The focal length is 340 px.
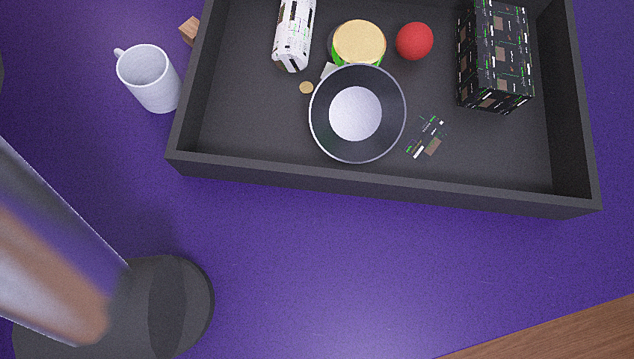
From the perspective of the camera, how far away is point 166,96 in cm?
53.3

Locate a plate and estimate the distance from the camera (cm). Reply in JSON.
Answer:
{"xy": [357, 113], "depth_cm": 54.7}

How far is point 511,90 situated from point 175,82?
0.517m

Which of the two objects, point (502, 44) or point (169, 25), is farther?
point (169, 25)

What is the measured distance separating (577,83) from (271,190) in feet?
1.635

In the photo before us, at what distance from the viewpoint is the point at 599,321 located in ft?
4.559

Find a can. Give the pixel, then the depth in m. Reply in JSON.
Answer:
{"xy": [358, 43], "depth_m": 0.540}

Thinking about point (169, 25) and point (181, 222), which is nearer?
point (181, 222)

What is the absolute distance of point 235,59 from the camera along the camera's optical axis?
1.969 ft

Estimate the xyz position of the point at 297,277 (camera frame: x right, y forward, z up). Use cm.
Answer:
(-2.9, 49.7, -14.1)

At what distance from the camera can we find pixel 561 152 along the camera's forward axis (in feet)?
1.780

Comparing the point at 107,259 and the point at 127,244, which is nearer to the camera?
the point at 107,259

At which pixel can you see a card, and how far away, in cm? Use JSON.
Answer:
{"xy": [424, 137], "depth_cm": 57.0}

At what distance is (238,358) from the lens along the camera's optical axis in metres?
0.462

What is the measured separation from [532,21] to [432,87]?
0.257 meters

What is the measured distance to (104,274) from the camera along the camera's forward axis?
26.4cm

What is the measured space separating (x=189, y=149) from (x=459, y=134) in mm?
434

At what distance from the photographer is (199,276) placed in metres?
0.458

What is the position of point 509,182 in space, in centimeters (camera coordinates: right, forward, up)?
(30.8, 55.2, -0.5)

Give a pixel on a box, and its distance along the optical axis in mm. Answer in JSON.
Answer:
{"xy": [493, 57], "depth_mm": 540}

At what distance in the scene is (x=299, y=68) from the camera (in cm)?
57.7
